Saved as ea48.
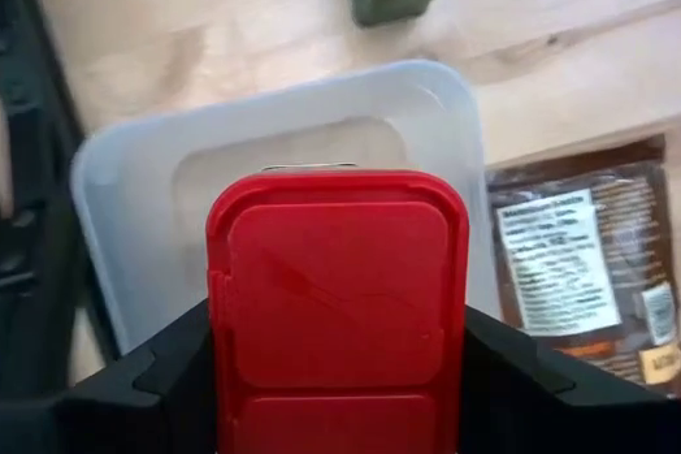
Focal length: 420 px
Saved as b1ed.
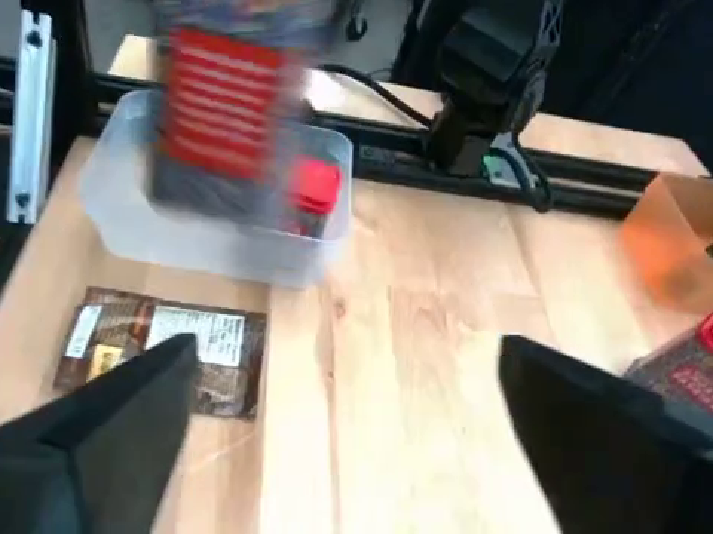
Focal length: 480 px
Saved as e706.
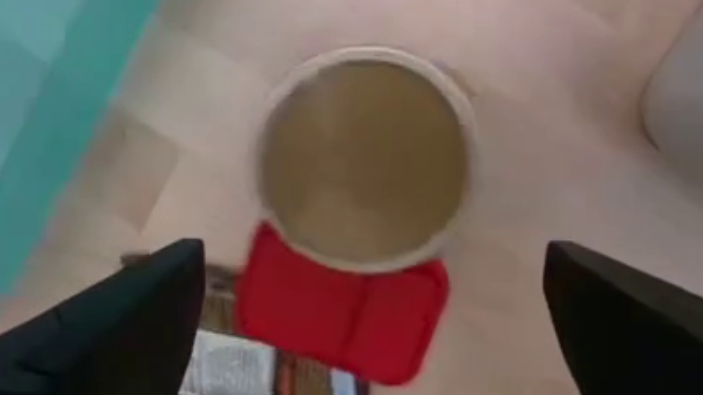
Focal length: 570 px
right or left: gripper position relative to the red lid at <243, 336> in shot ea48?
Right

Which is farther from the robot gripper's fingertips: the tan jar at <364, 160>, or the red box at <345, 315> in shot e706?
The red box

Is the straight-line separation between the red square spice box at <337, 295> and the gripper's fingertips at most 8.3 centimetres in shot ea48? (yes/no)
Yes

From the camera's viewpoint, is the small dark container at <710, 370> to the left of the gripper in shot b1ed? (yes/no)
No

